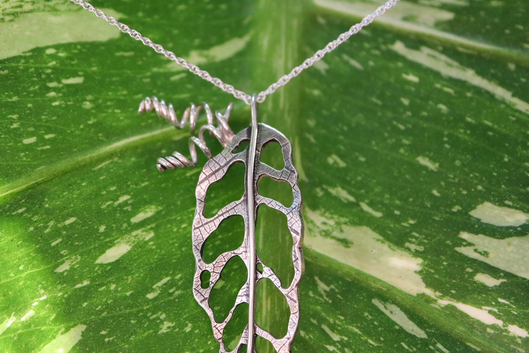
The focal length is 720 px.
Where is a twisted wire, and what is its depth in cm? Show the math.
Location: (192, 120)
Opposite edges: (138, 113), (232, 138)
Size in pixels = √((232 - 138)² + (138 - 113)²) = 97 px
Actual size ≈ 1.7 cm
Depth = focal length · actual size / size in pixels = 720 · 1.7 / 97 = 12.6 cm
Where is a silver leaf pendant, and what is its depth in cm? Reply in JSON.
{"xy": [245, 247], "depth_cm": 11.8}
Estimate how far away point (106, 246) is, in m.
0.121
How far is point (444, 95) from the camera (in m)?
0.130
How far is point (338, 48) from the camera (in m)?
0.135
